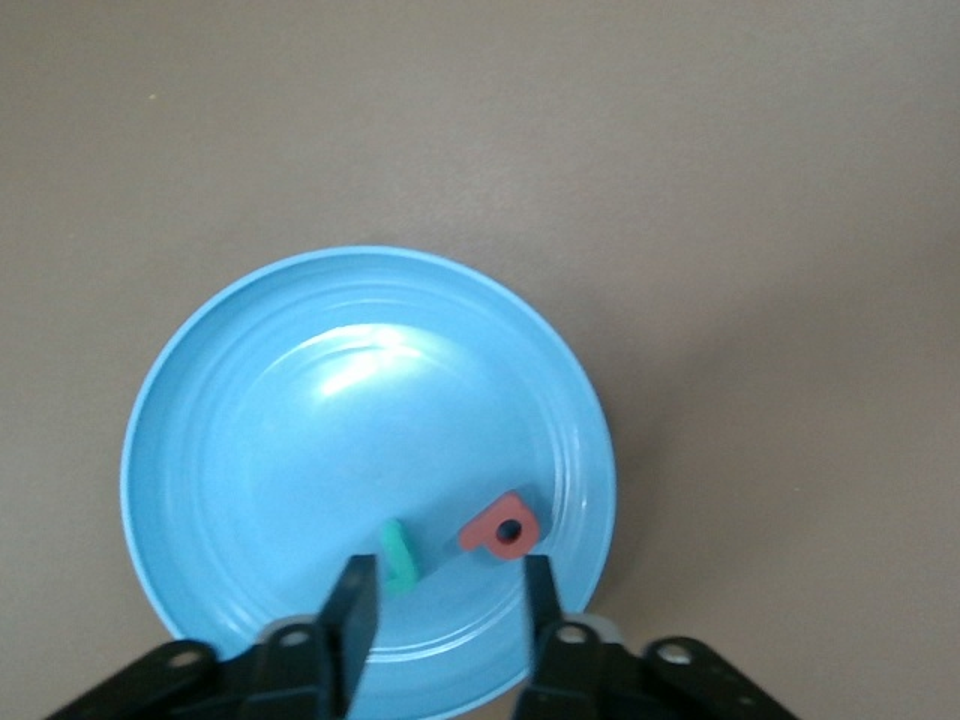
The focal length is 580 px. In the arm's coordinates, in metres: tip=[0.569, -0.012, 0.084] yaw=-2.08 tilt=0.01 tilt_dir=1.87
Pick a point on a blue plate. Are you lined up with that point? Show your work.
Blue plate: at (357, 389)
Where the gripper would land: (462, 491)
Error right in the image: about -0.043 m
Error up in the image: about 0.046 m
Image right, in the arm's axes = (cos(yaw), sin(yaw)) = (cos(-2.08), sin(-2.08)) = (-0.487, -0.873)
Image up, in the arm's axes = (-sin(yaw), cos(yaw)) = (0.873, -0.487)
Move = error right * image right + error up * image up = -0.043 * (-0.487, -0.873) + 0.046 * (0.873, -0.487) = (0.061, 0.015) m
Target = tip + move = (0.569, -0.012) + (0.061, 0.015) = (0.630, 0.003) m
Distance to move = sqrt(0.061^2 + 0.015^2) = 0.063 m
Lined up (within 0.02 m)? 0.063 >= 0.02, so no
